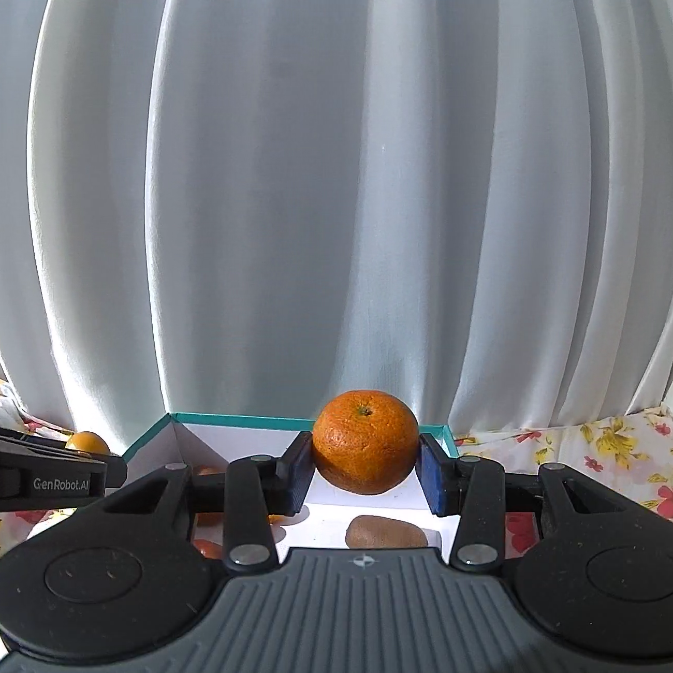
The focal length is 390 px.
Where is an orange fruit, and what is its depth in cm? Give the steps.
Location: (365, 433)
Edge pixels: (312, 442), (418, 442)
Apparent span = 418 - 312 = 106 px
Actual span: about 3.4 cm
Depth = focal length * actual span / apparent span = 390 * 3.4 / 106 = 12.5 cm
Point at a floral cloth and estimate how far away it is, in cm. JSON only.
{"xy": [644, 454], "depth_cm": 41.5}
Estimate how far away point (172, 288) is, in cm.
35.1
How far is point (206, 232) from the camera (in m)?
0.344
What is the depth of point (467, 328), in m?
0.426
